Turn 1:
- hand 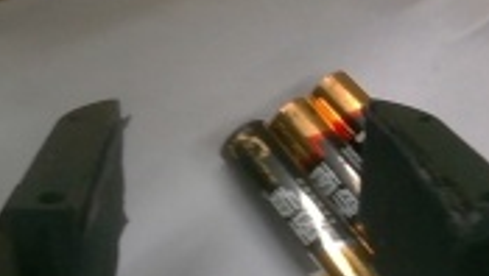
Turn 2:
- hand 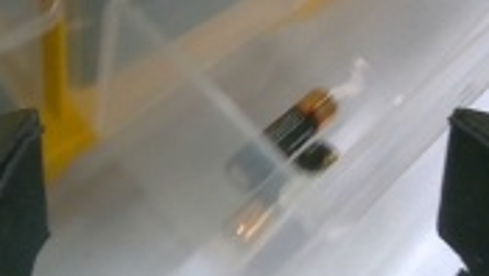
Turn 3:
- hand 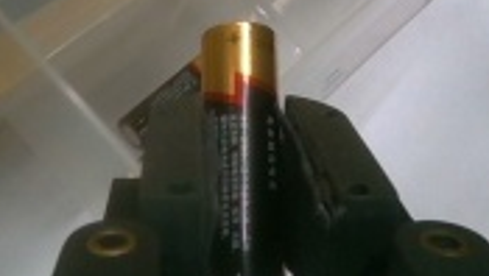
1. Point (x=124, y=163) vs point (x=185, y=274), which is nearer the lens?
point (x=185, y=274)
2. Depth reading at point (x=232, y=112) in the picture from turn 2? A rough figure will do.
5 in
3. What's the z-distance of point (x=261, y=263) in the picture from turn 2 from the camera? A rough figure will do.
9 in
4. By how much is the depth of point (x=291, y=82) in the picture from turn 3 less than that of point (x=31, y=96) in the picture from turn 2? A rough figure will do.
2 in
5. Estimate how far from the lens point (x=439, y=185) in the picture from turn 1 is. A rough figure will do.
3 in
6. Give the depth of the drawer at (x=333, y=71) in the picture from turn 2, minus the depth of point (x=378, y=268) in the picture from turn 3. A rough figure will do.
8 in
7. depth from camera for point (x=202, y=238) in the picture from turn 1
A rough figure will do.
6 in
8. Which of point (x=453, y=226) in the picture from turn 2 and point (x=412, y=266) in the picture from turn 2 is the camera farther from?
point (x=412, y=266) in the picture from turn 2
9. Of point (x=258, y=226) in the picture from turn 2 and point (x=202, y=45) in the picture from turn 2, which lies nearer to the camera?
point (x=258, y=226) in the picture from turn 2
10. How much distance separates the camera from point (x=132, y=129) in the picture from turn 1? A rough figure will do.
6 in
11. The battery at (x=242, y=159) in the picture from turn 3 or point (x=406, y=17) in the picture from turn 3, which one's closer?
the battery at (x=242, y=159) in the picture from turn 3
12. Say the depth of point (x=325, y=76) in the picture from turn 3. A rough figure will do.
6 in
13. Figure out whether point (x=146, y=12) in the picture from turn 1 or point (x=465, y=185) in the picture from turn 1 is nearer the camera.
point (x=465, y=185) in the picture from turn 1
